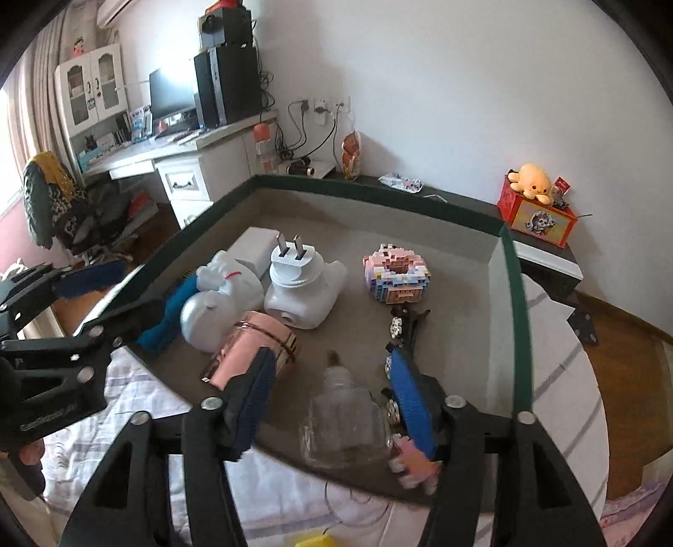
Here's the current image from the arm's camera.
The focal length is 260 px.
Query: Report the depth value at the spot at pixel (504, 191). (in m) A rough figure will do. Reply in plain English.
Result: 0.89 meters.
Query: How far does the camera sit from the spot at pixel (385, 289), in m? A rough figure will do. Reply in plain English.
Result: 0.19 meters or so.
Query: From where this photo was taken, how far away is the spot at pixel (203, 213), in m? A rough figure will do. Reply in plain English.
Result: Roughly 0.22 meters.
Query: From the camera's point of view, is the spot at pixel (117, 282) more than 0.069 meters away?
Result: yes
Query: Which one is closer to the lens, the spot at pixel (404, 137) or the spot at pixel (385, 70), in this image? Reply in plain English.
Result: The spot at pixel (385, 70), by the look of it.
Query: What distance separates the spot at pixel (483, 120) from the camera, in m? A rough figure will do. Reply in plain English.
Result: Maybe 0.75 meters.
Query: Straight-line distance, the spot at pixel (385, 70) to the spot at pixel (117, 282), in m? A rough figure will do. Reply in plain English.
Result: They're about 1.13 meters apart.
